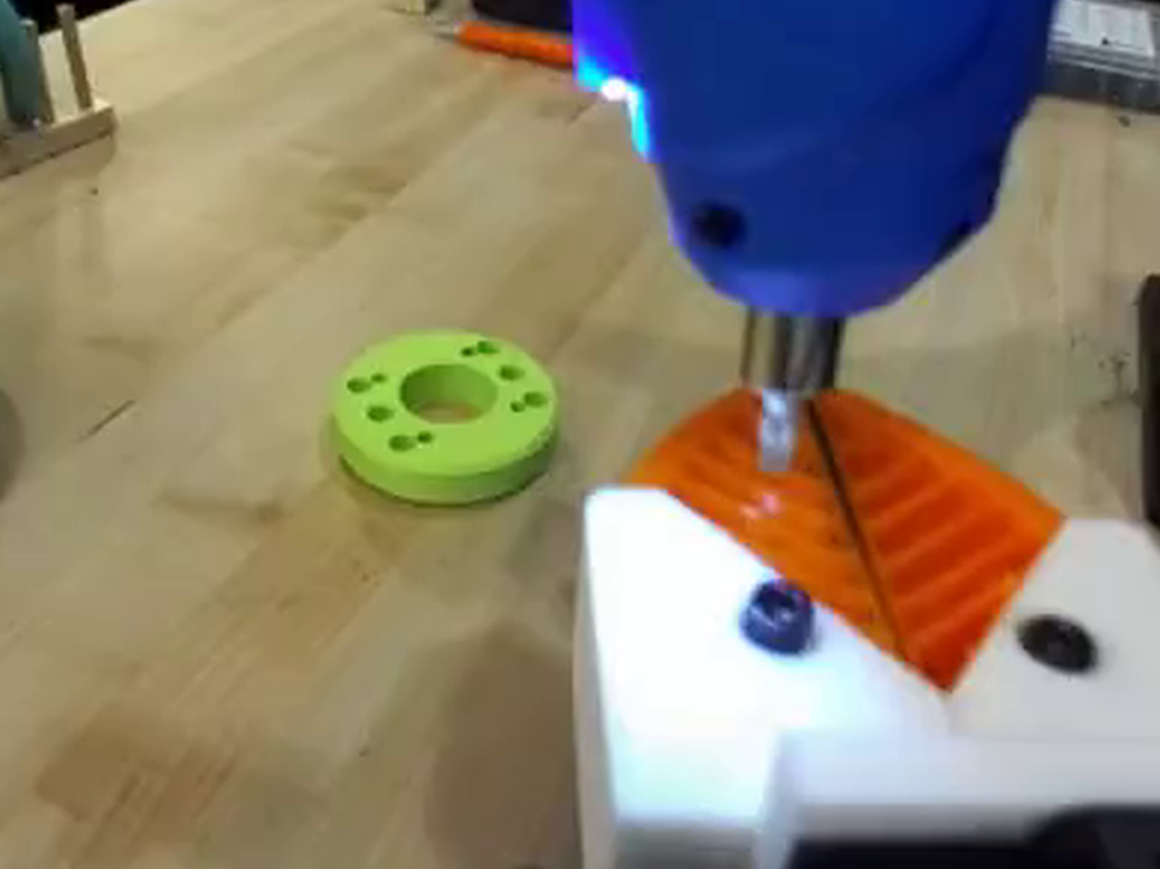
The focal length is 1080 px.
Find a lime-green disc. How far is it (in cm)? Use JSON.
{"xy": [446, 395], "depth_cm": 43.7}
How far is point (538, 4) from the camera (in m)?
0.801
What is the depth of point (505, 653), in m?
0.347
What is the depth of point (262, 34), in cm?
76.4
